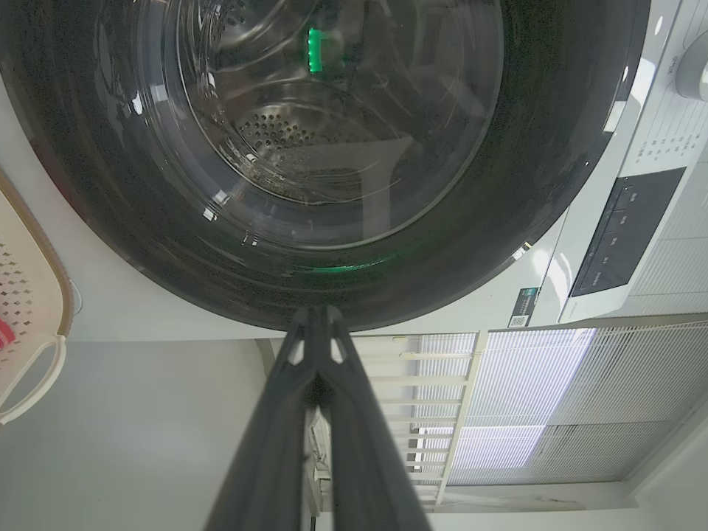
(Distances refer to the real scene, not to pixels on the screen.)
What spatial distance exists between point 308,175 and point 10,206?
323 mm

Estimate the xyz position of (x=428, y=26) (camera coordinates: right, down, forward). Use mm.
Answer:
(64, -206, 319)

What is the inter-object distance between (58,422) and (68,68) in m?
0.604

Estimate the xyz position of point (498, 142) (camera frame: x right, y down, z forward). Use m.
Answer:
(0.130, -0.111, 0.340)

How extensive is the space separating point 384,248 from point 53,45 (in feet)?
1.152

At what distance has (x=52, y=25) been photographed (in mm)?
260

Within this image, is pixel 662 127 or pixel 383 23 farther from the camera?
pixel 662 127

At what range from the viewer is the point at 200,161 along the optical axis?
370 millimetres

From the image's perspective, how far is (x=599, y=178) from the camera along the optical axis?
444mm

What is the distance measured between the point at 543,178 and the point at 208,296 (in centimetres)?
34.4

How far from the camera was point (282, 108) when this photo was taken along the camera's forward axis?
37.0 centimetres

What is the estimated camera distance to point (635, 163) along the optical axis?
0.452m

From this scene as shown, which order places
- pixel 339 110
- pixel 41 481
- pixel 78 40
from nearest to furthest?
pixel 78 40 → pixel 339 110 → pixel 41 481

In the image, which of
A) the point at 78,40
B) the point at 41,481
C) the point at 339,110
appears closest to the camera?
the point at 78,40

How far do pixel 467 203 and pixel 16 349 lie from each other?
1.767 feet

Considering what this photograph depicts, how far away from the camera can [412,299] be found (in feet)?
1.310

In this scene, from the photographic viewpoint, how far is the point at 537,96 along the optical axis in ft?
0.989

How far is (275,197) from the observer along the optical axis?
1.331 ft

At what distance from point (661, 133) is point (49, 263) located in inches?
28.64

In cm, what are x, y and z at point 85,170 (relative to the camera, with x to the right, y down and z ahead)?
(-25.2, -9.0, 31.1)

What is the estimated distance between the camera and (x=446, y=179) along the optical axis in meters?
0.378

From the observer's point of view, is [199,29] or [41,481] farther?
[41,481]
